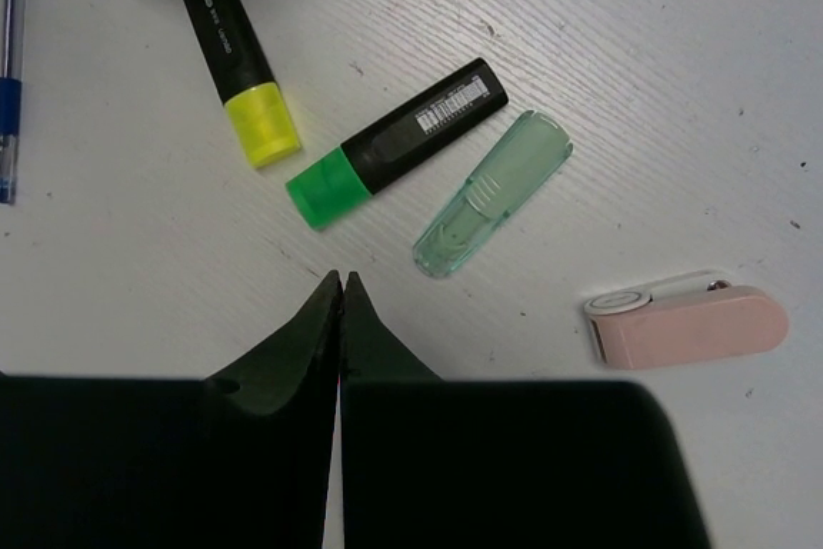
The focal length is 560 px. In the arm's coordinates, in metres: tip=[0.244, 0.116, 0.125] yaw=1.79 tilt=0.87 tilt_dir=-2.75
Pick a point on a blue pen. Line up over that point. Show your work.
Blue pen: at (3, 57)
Going straight down, the gripper lands at: (399, 249)
Gap right in the picture ≈ -0.211 m
Gap up in the picture ≈ 0.097 m
Picture right, in the arm's axes = (cos(yaw), sin(yaw)) = (cos(1.79), sin(1.79)) = (-0.217, 0.976)
Picture up, in the arm's axes = (-sin(yaw), cos(yaw)) = (-0.976, -0.217)
Move = gap right × picture right + gap up × picture up = -0.211 × (-0.217, 0.976) + 0.097 × (-0.976, -0.217) = (-0.049, -0.227) m
New position = tip + move = (0.244, 0.116) + (-0.049, -0.227) = (0.195, -0.111) m
Length of the move = √((-0.049)² + (-0.227)²) = 0.232 m
Already lined up (within 0.02 m)? 0.232 ≥ 0.02, so no
